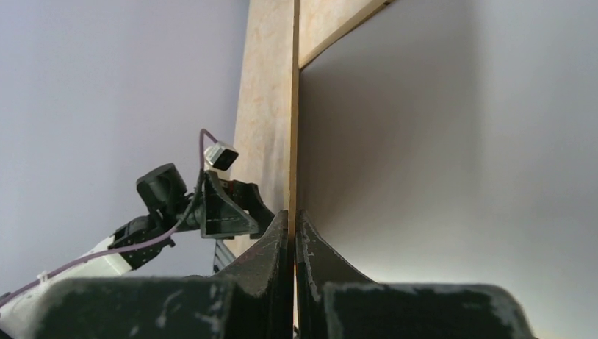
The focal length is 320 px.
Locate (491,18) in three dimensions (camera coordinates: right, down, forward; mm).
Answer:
(154, -121, 252)

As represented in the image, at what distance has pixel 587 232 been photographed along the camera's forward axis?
186 millimetres

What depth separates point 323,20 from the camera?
0.49 metres

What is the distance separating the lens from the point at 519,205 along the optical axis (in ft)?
0.72

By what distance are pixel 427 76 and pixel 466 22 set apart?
0.174 feet

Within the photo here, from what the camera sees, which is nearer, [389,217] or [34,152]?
[389,217]

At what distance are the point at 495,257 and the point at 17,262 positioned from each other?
94.4cm

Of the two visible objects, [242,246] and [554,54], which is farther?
[242,246]

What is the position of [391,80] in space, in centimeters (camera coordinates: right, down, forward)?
(10.1, -9.7, 34.7)

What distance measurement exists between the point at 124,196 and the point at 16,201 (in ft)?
0.70

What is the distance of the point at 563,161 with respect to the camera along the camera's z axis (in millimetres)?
200

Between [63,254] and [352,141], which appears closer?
[352,141]

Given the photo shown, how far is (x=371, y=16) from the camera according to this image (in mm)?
391

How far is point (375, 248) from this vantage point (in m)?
0.35

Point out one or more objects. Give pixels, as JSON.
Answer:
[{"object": "thin board", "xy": [294, 104]}]

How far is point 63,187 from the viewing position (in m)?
0.75

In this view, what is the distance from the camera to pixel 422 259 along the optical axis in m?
0.29

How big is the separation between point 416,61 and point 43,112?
81.1 centimetres
